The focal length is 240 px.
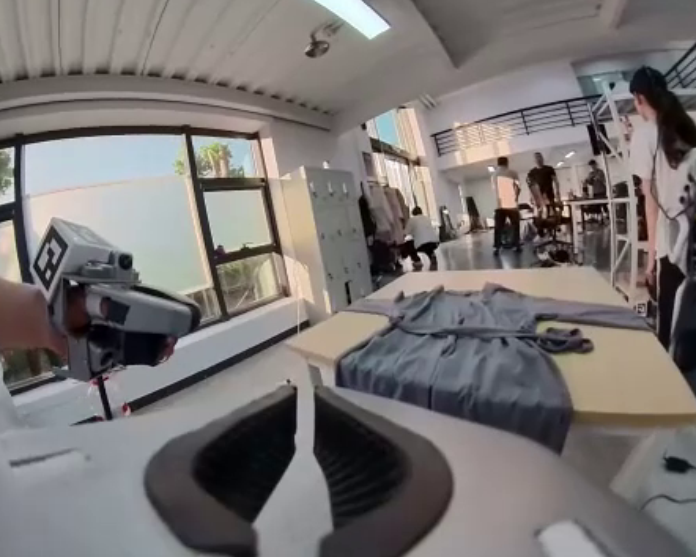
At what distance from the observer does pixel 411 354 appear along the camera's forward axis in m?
0.558

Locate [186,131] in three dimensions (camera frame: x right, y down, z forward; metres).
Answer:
(-1.650, -1.588, 1.879)

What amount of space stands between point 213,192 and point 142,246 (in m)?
0.957

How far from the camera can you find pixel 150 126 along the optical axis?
62.77 inches

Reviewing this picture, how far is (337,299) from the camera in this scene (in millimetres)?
2711

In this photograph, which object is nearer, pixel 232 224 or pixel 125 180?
pixel 125 180

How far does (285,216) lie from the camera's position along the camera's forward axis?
8.792 feet

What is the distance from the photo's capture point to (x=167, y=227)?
1864 millimetres

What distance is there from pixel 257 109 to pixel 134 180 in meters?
1.565

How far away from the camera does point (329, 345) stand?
0.700 m

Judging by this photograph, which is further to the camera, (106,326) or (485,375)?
(485,375)

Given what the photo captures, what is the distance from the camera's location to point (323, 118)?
309.1 centimetres

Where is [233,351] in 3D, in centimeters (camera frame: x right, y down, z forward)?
(-112.3, 75.1, 213.5)

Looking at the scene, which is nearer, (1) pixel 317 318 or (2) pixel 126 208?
(2) pixel 126 208

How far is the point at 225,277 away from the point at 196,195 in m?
0.952

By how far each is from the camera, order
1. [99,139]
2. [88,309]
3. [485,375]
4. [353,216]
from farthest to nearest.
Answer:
1. [353,216]
2. [99,139]
3. [485,375]
4. [88,309]

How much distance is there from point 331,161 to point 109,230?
298.3 centimetres

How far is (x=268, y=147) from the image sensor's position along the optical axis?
2552 millimetres

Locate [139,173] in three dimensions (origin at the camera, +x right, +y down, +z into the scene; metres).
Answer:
(-1.956, -1.023, 1.602)

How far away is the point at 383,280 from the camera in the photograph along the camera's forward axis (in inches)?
144.11

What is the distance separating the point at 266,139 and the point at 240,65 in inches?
38.17

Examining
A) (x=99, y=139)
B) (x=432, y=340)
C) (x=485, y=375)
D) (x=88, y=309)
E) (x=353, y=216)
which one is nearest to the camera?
(x=88, y=309)

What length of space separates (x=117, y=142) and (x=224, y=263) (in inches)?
66.78
